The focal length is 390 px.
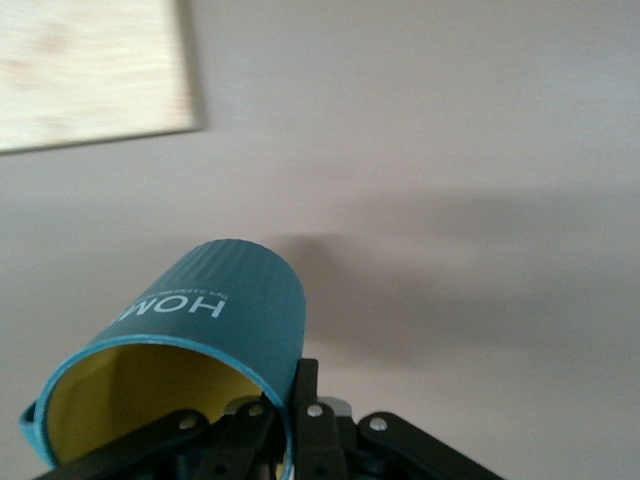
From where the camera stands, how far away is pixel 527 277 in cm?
26.0

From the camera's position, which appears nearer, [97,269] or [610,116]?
[610,116]

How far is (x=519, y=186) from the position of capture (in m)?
0.248

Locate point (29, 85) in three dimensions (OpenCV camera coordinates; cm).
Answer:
(-19.4, -10.3, 25.4)

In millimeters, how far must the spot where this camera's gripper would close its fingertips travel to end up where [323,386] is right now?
140

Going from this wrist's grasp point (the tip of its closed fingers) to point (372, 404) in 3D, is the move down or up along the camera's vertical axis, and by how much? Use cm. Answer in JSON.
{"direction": "down", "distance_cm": 6.4}

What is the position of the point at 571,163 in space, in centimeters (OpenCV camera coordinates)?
(15.7, -4.9, 24.2)

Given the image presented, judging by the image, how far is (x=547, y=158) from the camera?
0.795 feet

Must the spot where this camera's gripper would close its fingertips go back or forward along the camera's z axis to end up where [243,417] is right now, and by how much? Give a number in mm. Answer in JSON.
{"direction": "back", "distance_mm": 50}

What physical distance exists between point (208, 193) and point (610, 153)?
0.857ft

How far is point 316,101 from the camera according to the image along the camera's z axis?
249 mm

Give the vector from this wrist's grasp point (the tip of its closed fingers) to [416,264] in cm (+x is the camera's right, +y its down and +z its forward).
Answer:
(7.5, -4.4, 10.2)

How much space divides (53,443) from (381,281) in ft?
0.653

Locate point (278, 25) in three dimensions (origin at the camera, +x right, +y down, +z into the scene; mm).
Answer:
(-28, -135, 241)

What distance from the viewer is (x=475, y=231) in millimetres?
257

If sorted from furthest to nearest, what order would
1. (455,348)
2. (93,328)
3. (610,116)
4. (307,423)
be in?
1. (93,328)
2. (455,348)
3. (610,116)
4. (307,423)

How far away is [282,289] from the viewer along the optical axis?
0.158 metres

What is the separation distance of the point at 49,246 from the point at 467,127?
31.1 cm

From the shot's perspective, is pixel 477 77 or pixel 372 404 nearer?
pixel 477 77

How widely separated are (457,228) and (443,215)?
0.043ft

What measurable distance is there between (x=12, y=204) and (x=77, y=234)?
0.176ft

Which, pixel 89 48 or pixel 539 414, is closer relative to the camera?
pixel 89 48

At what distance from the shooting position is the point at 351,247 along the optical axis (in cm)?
26.8

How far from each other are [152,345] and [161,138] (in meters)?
0.151

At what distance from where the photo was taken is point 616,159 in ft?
0.782

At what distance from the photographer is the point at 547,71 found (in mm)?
232

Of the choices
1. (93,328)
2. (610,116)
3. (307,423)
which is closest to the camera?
(307,423)
